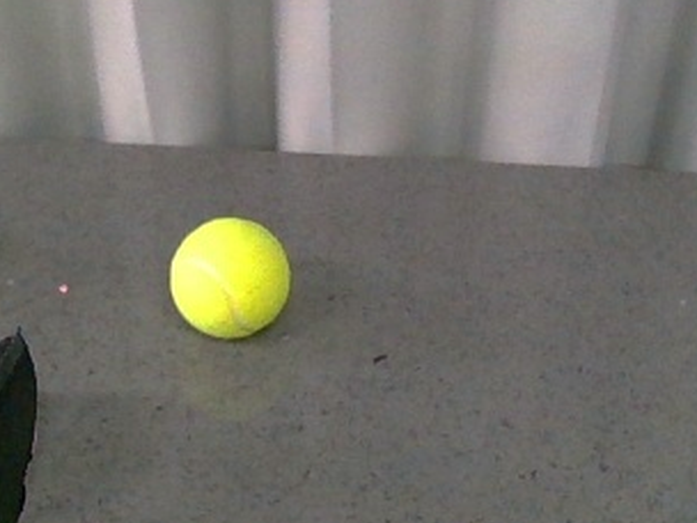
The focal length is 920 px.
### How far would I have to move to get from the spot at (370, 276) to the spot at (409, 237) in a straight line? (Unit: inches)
2.1 in

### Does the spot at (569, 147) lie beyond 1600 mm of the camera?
No

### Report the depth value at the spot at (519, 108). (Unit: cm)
70.0 cm

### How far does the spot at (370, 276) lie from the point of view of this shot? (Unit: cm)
58.8 cm

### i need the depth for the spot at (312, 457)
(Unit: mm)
466 mm

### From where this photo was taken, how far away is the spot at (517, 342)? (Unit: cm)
53.9 cm

